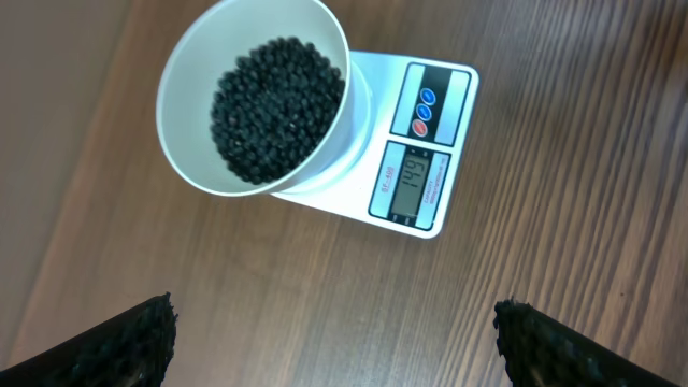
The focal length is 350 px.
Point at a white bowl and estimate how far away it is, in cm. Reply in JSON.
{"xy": [238, 26], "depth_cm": 29.2}
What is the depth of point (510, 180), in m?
0.284
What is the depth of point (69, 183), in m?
0.453
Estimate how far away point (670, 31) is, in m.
0.263
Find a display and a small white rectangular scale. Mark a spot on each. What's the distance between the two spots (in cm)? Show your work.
Display: at (414, 170), depth: about 29.3 cm
Small white rectangular scale: at (385, 187), depth: about 29.5 cm
Difference in the image plane: about 2.8 cm
Depth difference = 29.5 - 29.3 = 0.2 cm
Total distance = sqrt(difference in the image plane^2 + depth difference^2) = sqrt(2.8^2 + 0.2^2) = 2.8 cm
